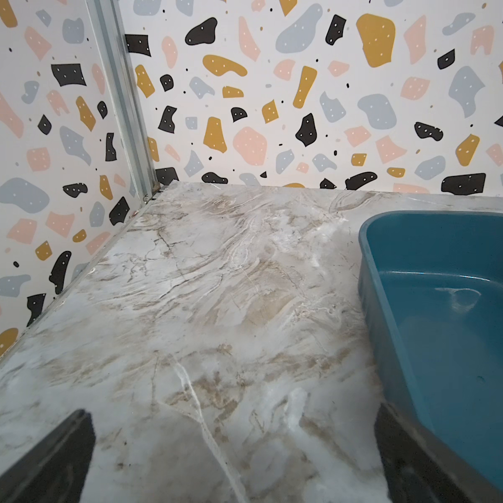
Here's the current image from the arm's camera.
Q1. can u tell if the dark teal plastic tub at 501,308 is left or right of gripper
A1. Right.

Q2. How far forward of the tool tip is the dark teal plastic tub, along the tool axis in millimeters?
A2. 141 mm.

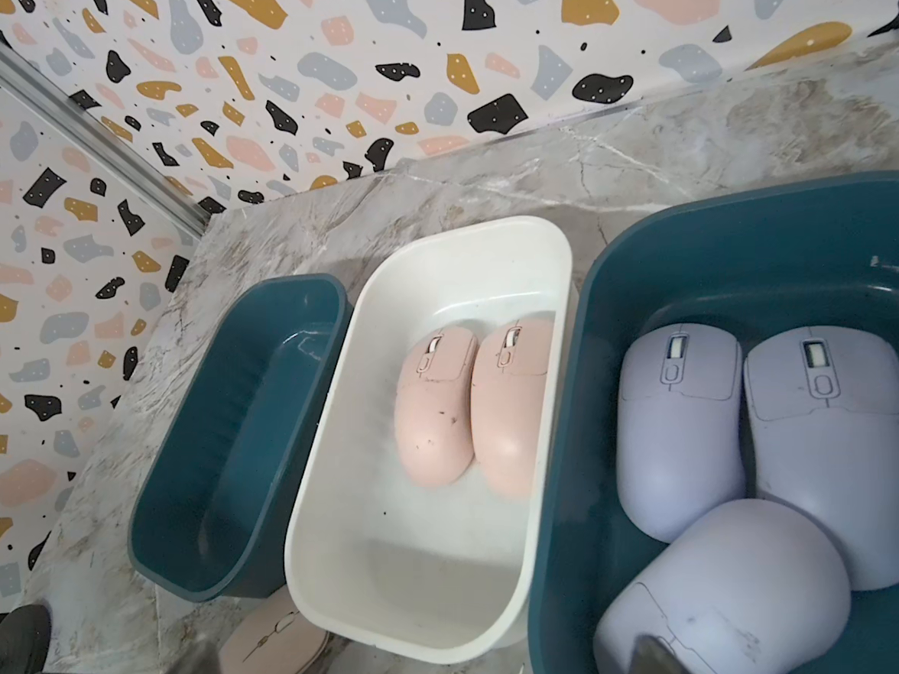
Q3. can u tell if the blue bin at 210,518 is left or right of gripper
A3. Left.

Q4. How far forward of the tool tip is the pink mice at 434,435, along the tool axis in millimeters?
A4. 218 mm.

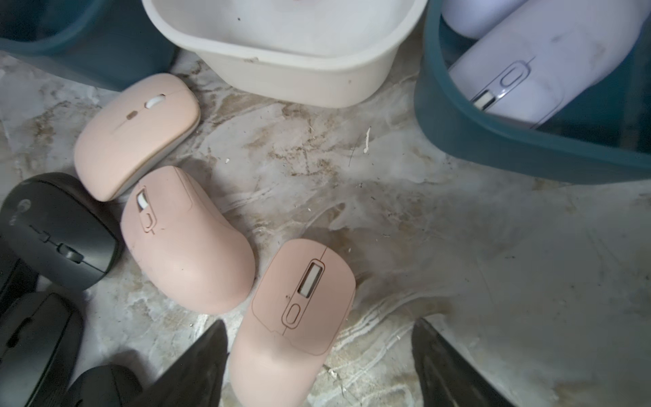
Q5. can u tell if the pale pink oval plastic mouse at 191,252 is left or right of gripper
A5. Left.

Q6. How far forward of the tool tip is the pale pink oval plastic mouse at 191,252, along the tool axis in millimeters?
A6. 52 mm.

